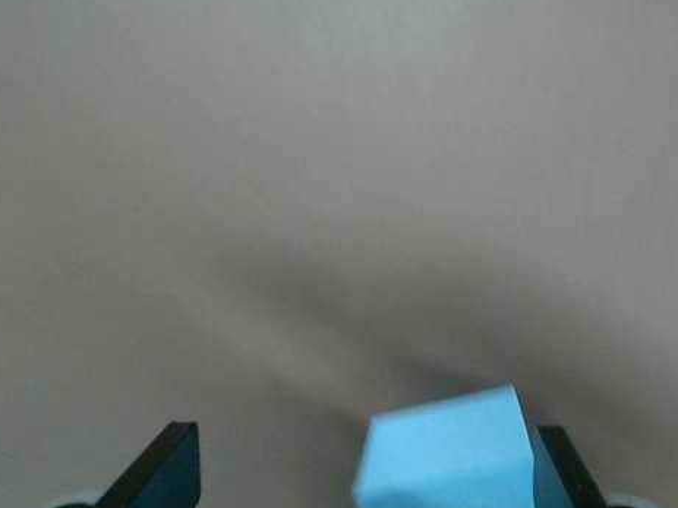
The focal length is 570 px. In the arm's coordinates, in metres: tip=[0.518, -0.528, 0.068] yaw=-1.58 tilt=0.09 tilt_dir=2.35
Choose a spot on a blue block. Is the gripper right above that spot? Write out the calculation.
Blue block: at (450, 479)
Going straight down, the gripper lands at: (391, 339)
Error right in the picture: about 0.023 m
Error up in the picture: about -0.013 m
Picture right, in the arm's axes = (cos(yaw), sin(yaw)) = (cos(-1.58), sin(-1.58)) = (-0.009, -1.000)
Picture up, in the arm's axes = (-sin(yaw), cos(yaw)) = (1.000, -0.009)
Move = error right * picture right + error up * picture up = 0.023 * (-0.009, -1.000) + (-0.013) * (1.000, -0.009) = (-0.013, -0.023) m
New position = tip + move = (0.518, -0.528) + (-0.013, -0.023) = (0.505, -0.551) m
Distance to move = sqrt((-0.013)^2 + (-0.023)^2) = 0.026 m
Lined up (within 0.02 m)? 0.026 >= 0.02, so no
